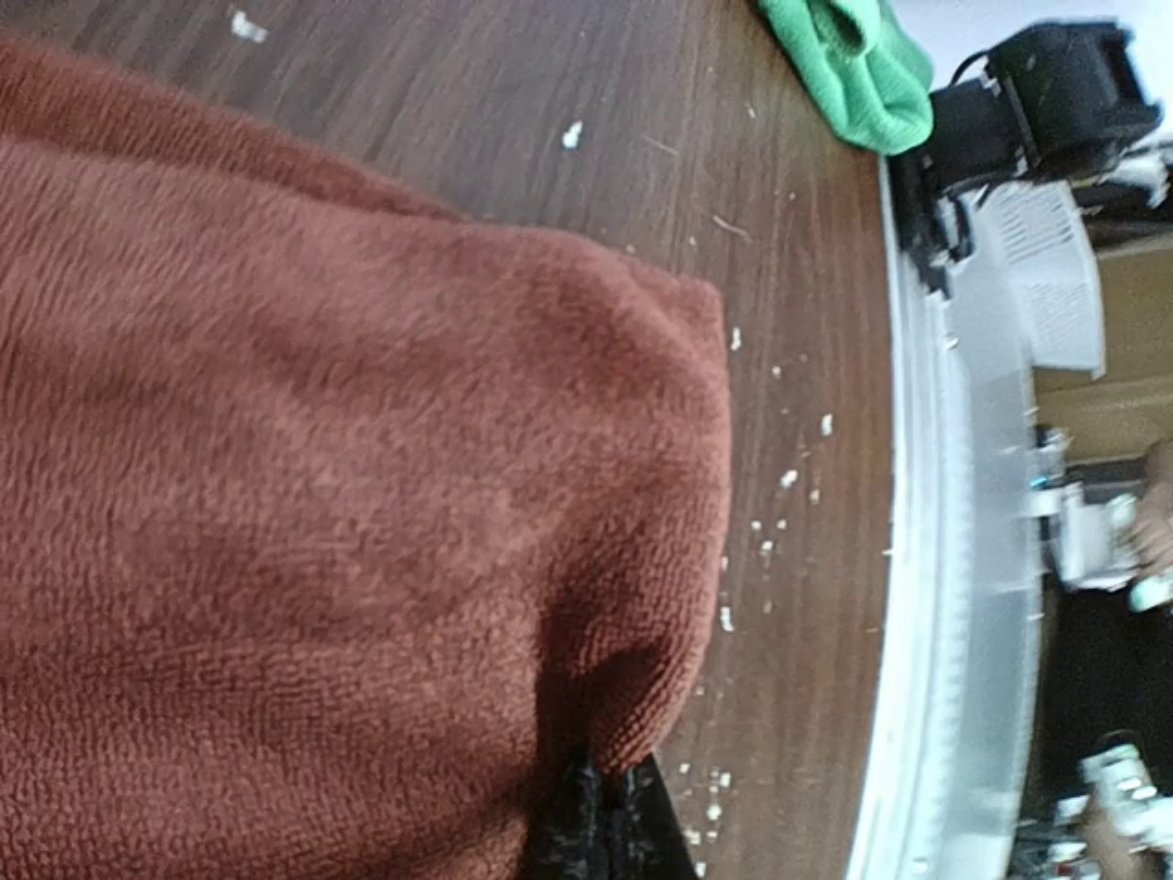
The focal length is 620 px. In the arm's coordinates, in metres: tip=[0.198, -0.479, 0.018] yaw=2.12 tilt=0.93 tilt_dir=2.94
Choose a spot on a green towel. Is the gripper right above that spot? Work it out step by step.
Green towel: pixel (866, 74)
Where the gripper would land: (596, 774)
Error right in the image ≈ 0.136 m
Error up in the image ≈ 0.244 m
Image right, in the arm's axes = (cos(yaw), sin(yaw)) = (cos(2.12), sin(2.12)) = (-0.522, 0.853)
Image up, in the arm's axes = (-sin(yaw), cos(yaw)) = (-0.853, -0.522)
Move = error right · image right + error up · image up = 0.136 · (-0.522, 0.853) + 0.244 · (-0.853, -0.522) = (-0.279, -0.011) m
Goal = tip + move = (0.198, -0.479) + (-0.279, -0.011) = (-0.081, -0.490) m
Length of the move = √((-0.279)² + (-0.011)²) = 0.279 m
Lined up (within 0.02 m)? 0.279 ≥ 0.02, so no
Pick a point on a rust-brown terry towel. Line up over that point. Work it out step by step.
Rust-brown terry towel: pixel (363, 466)
Where the gripper would land: (596, 774)
Error right in the image ≈ -0.044 m
Error up in the image ≈ 0.047 m
Image right, in the arm's axes = (cos(yaw), sin(yaw)) = (cos(2.12), sin(2.12)) = (-0.522, 0.853)
Image up, in the arm's axes = (-sin(yaw), cos(yaw)) = (-0.853, -0.522)
Move = error right · image right + error up · image up = -0.044 · (-0.522, 0.853) + 0.047 · (-0.853, -0.522) = (-0.017, -0.062) m
Goal = tip + move = (0.198, -0.479) + (-0.017, -0.062) = (0.181, -0.541) m
Length of the move = √((-0.017)² + (-0.062)²) = 0.064 m
Lined up before the move (within 0.02 m)? 0.064 ≥ 0.02, so no
